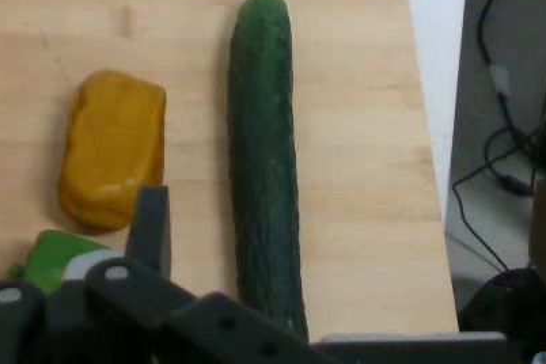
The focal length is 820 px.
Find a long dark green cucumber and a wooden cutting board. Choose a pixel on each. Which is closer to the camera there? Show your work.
Long dark green cucumber: at (262, 171), depth ≈ 44.6 cm
Wooden cutting board: at (40, 33), depth ≈ 51.1 cm
Compare the depths: 44.6 < 51.1
Closer to the camera: long dark green cucumber
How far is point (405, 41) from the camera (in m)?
0.535
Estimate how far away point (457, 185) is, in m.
1.137
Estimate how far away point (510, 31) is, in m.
1.260
